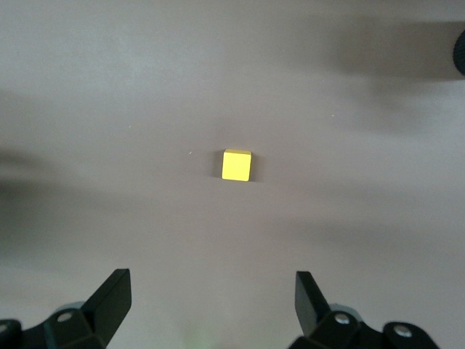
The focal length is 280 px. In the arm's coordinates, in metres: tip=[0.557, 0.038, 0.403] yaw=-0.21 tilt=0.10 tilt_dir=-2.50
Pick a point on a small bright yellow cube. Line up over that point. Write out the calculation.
Small bright yellow cube: pixel (236, 160)
Spot straight below the gripper: (240, 170)
Offset right in the picture: about -0.006 m
Offset up in the picture: about 0.018 m
Picture right, in the arm's axes = (cos(yaw), sin(yaw)) = (cos(-0.21), sin(-0.21)) = (0.978, -0.208)
Picture up, in the arm's axes = (-sin(yaw), cos(yaw)) = (0.208, 0.978)
Move = offset right * picture right + offset up * picture up = -0.006 * (0.978, -0.208) + 0.018 * (0.208, 0.978) = (-0.002, 0.019) m
New position = tip + move = (0.557, 0.038) + (-0.002, 0.019) = (0.555, 0.057) m
Distance to move = sqrt((-0.002)^2 + 0.019^2) = 0.019 m
Lined up to begin with (within 0.02 m)? 0.019 < 0.02, so yes
